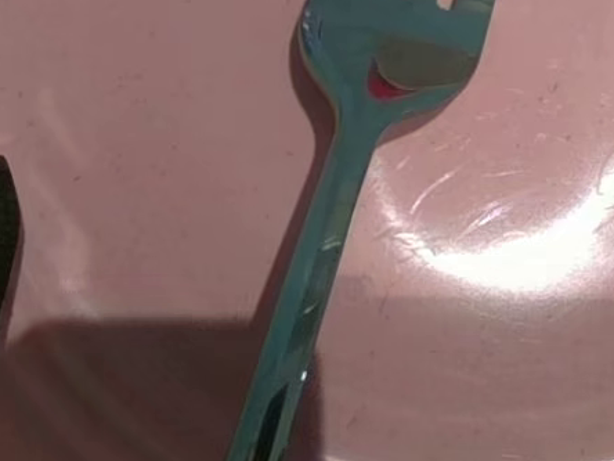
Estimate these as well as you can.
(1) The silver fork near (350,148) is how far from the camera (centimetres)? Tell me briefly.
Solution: 12.0 cm, roughly.
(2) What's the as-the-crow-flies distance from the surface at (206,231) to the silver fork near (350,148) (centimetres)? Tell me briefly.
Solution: About 2.4 cm apart.
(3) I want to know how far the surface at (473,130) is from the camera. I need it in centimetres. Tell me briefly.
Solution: About 12.7 cm from the camera.
